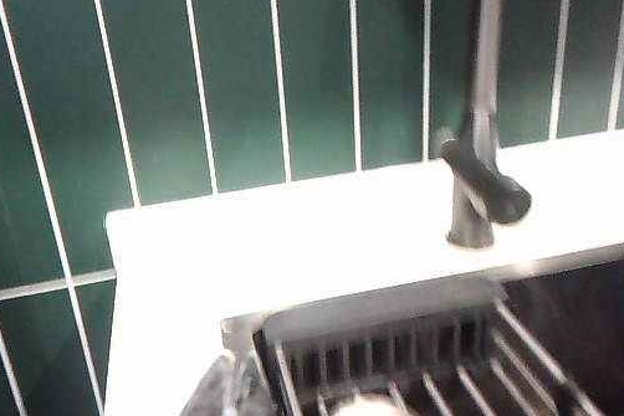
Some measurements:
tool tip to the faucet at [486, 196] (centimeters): 41.6
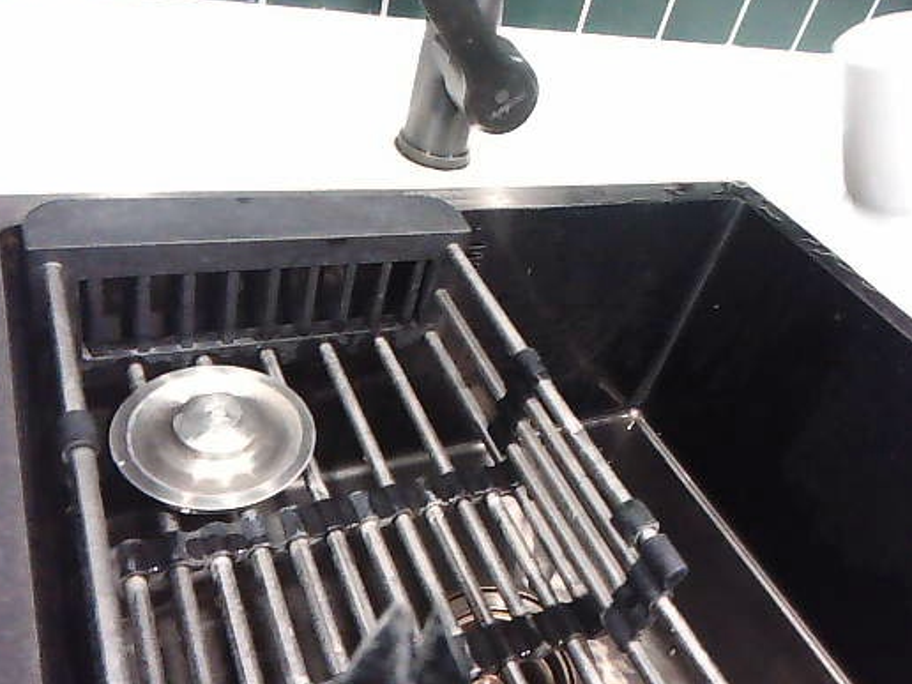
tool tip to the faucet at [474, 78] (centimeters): 34.9
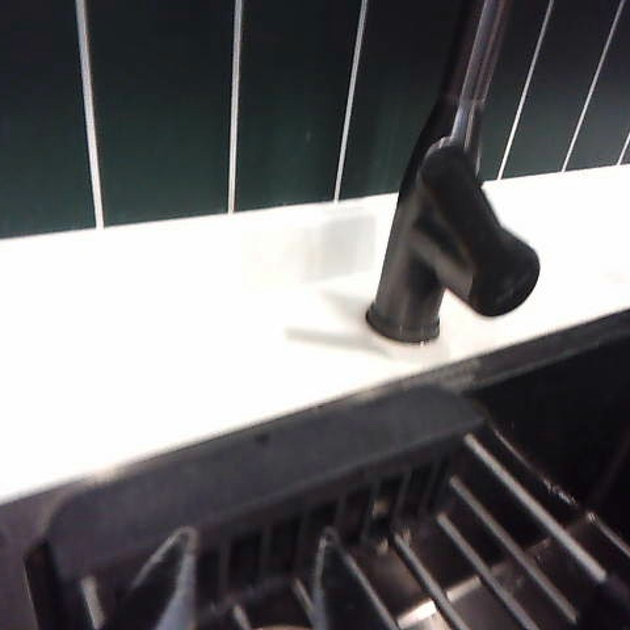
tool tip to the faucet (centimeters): 24.4
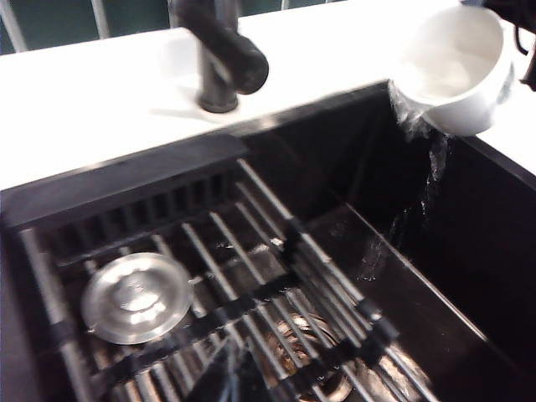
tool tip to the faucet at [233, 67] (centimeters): 28.4
